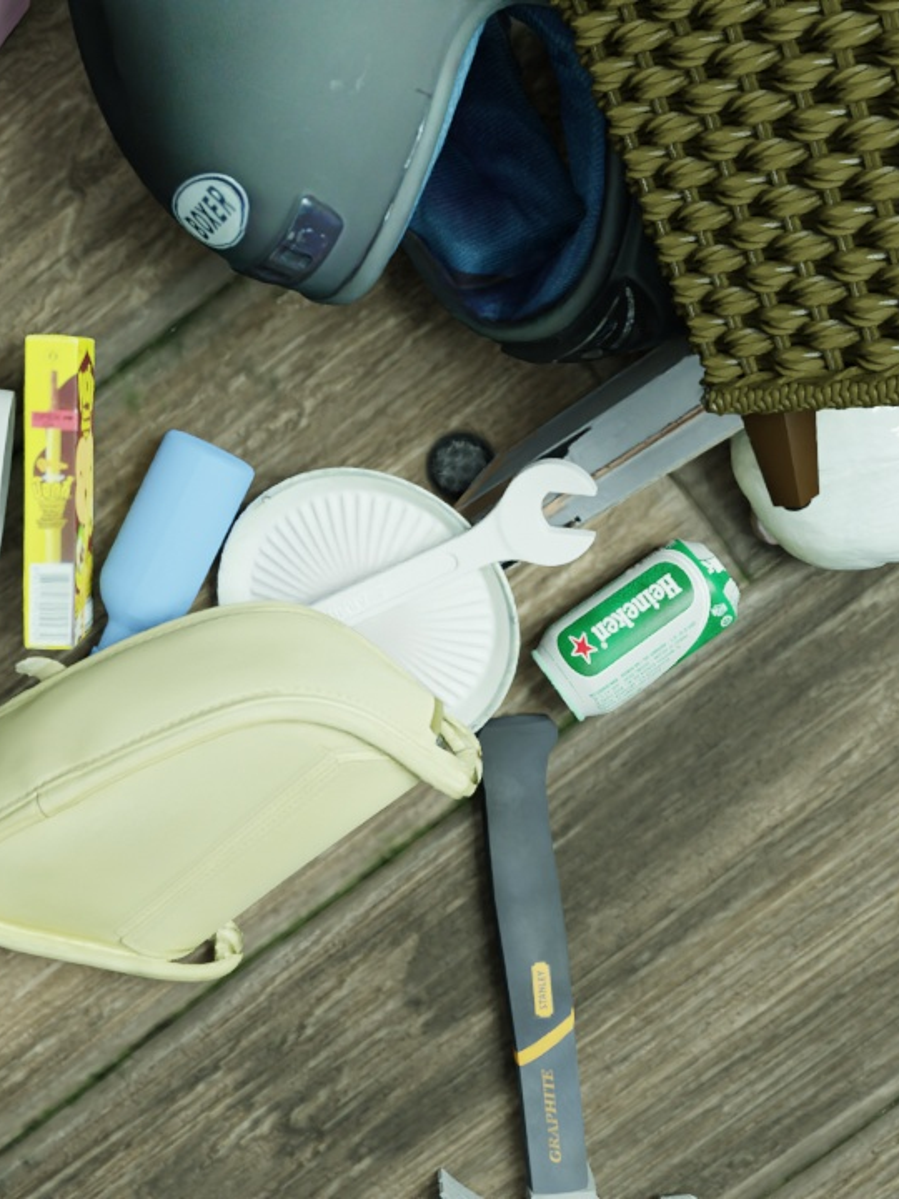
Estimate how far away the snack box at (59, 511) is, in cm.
74.5
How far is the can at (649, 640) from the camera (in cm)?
76.7
